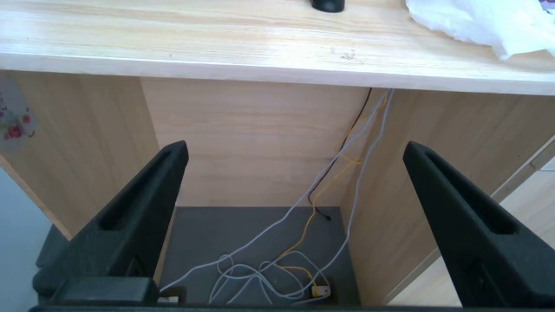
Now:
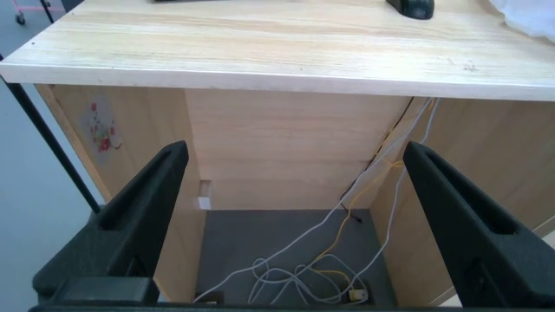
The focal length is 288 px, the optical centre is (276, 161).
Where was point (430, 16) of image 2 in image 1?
[341, 9]
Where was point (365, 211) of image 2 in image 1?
[335, 208]
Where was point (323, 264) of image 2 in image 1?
[288, 261]
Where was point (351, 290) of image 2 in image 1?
[314, 286]
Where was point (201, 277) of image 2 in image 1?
[165, 273]
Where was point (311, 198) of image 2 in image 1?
[279, 195]
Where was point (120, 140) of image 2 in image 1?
[35, 128]
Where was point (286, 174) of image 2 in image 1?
[251, 171]
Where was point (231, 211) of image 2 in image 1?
[200, 208]
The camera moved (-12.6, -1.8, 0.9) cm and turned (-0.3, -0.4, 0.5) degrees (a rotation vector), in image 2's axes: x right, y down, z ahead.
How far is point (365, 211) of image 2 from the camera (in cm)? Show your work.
Same point in image 1: (335, 208)
Lens distortion: small
Corrected for the turn = (335, 208) rotated by (0.3, 0.4, -0.5) degrees = (337, 206)
Disparity in x = 337 - 365 = -28 px
Pixels from centre = 337 - 276 = 61 px
Depth = (focal length * move right - pixels from centre * move ahead) / disparity = (288 * (-12.6) - 61 * 0.9) / (-28) = (-3628.8 - 54.9) / (-28) = -3683.7 / (-28) = 131.6 cm
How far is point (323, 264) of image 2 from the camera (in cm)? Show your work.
Same point in image 1: (288, 261)
Lens distortion: small
Corrected for the turn = (288, 261) rotated by (0.3, 0.4, -0.5) degrees = (291, 259)
Disparity in x = 291 - 323 = -32 px
Pixels from centre = 291 - 276 = 15 px
Depth = (focal length * move right - pixels from centre * move ahead) / disparity = (288 * (-12.6) - 15 * 0.9) / (-32) = (-3628.8 - 13.5) / (-32) = -3642.3 / (-32) = 113.8 cm
